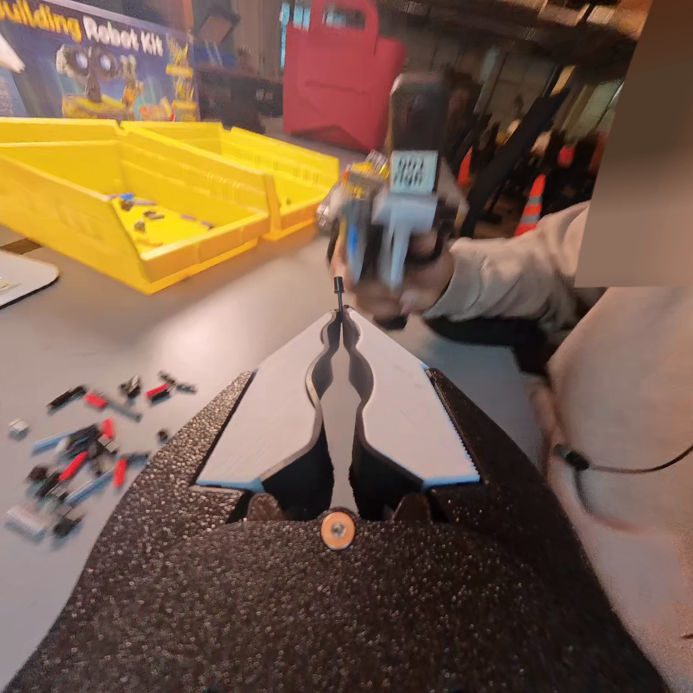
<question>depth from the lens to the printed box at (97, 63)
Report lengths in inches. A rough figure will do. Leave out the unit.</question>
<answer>17</answer>
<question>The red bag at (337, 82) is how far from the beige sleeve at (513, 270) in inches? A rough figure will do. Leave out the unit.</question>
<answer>34</answer>
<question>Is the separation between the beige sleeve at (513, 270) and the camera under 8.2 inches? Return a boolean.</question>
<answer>False</answer>
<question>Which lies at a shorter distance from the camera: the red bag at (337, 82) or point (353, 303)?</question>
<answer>point (353, 303)</answer>
